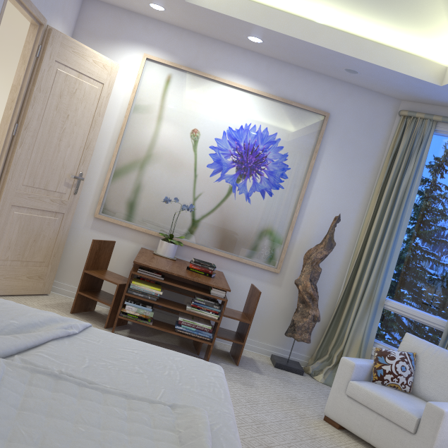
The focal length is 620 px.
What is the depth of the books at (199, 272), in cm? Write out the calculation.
Edges: (186, 268), (215, 275)
Real size ≈ 23.4 cm
Apparent size = √((215 − 186)² + (275 − 268)²) = 30 px
Distance from the camera = focal length × real size ÷ apparent size = 620 × 23.4 ÷ 30 = 483.6 cm
